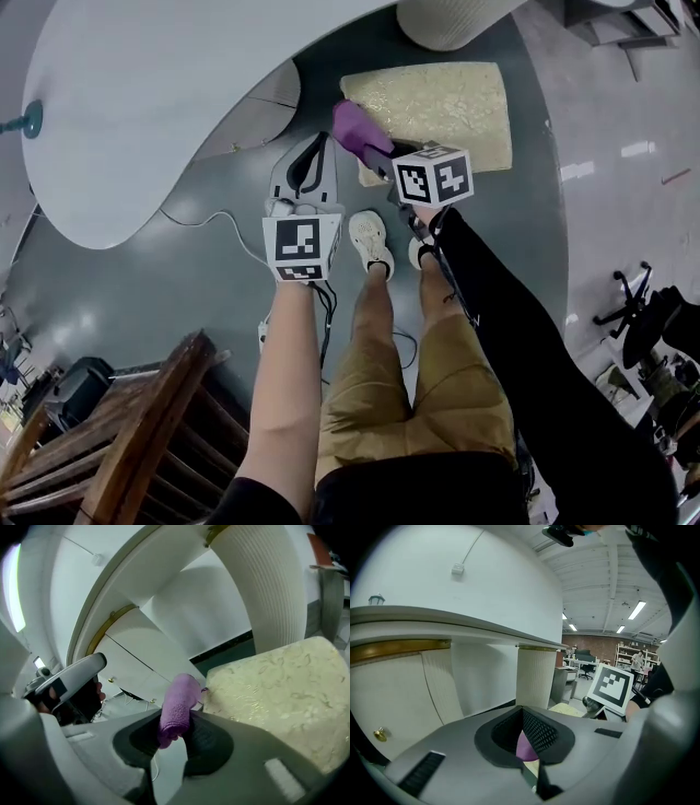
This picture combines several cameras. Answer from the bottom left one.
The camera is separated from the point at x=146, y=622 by 0.349 meters.
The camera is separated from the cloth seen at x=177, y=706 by 0.089 meters.
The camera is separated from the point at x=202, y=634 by 0.694 meters.
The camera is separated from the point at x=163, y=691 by 0.402 meters.
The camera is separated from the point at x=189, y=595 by 0.494 meters.
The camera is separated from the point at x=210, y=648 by 0.779 meters.
